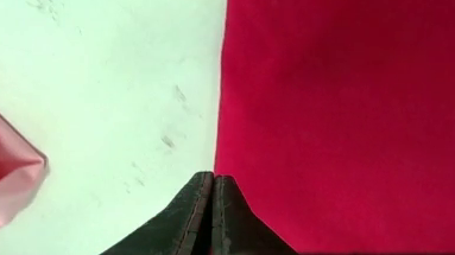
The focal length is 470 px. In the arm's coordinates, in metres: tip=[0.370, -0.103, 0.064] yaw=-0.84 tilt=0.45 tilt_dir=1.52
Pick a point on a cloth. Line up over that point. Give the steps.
Cloth: at (419, 83)
Going straight down, the gripper lands at: (256, 112)
Gap right in the image ≈ 0.057 m
Gap up in the image ≈ 0.024 m
Image right, in the arm's axes = (cos(yaw), sin(yaw)) = (cos(-0.84), sin(-0.84)) = (0.667, -0.745)
Image up, in the arm's axes = (-sin(yaw), cos(yaw)) = (0.745, 0.667)
Move = gap right · image right + gap up · image up = 0.057 · (0.667, -0.745) + 0.024 · (0.745, 0.667) = (0.056, -0.026) m
New position = tip + move = (0.370, -0.103) + (0.056, -0.026) = (0.426, -0.129) m
Distance to move = √(0.056² + (-0.026)²) = 0.062 m
Lined up before the move (within 0.02 m)? 0.062 ≥ 0.02, so no
